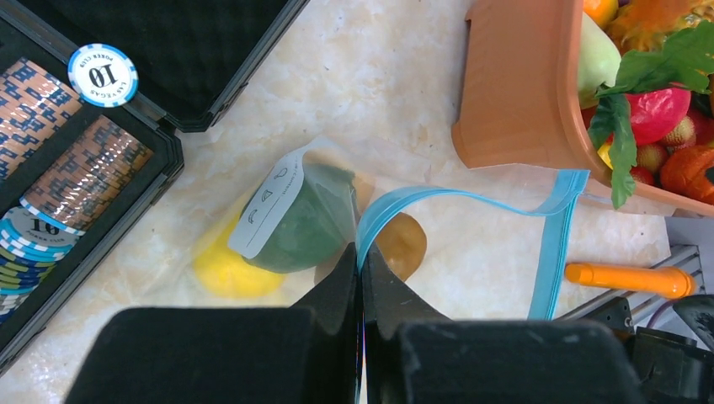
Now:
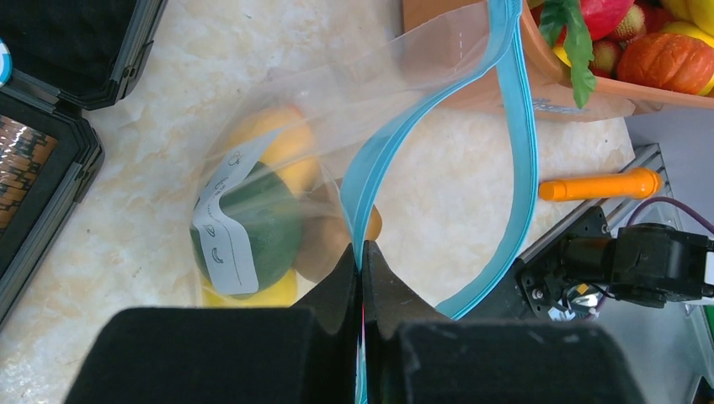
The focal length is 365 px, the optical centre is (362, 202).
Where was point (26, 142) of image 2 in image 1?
[132, 152]
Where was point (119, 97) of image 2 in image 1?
[210, 125]
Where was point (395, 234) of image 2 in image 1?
[418, 285]
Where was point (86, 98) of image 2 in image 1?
[184, 122]
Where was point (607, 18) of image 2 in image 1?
[655, 130]
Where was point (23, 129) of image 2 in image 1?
[132, 140]
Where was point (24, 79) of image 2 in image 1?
[142, 100]
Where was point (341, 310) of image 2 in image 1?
on the gripper
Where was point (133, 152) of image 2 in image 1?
[205, 169]
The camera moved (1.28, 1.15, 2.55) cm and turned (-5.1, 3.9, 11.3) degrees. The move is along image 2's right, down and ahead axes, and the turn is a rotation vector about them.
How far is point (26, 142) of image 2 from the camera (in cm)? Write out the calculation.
In image 1: (132, 152)
Lens distortion: small
With the camera's turn undone = (132, 152) rotated by (5.1, -3.9, -11.3) degrees = (84, 167)
Shift in x = 84 - 26 = 58 px
Pixels from centre = 84 - 362 = -278 px
Depth = (focal length × move right - pixels from centre × move ahead) / shift = (365 × 1.28 - (-278) × 2.55) / 58 = (467.2 - (-708.9)) / 58 = 1176.1 / 58 = 20.3 cm
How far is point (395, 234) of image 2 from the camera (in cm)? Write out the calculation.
In image 1: (418, 285)
Lens distortion: small
With the camera's turn undone = (418, 285) rotated by (5.1, -3.9, -11.3) degrees = (404, 241)
Shift in x = 404 - 395 = 9 px, too small to triangulate
Estimated depth ≈ 38.5 cm
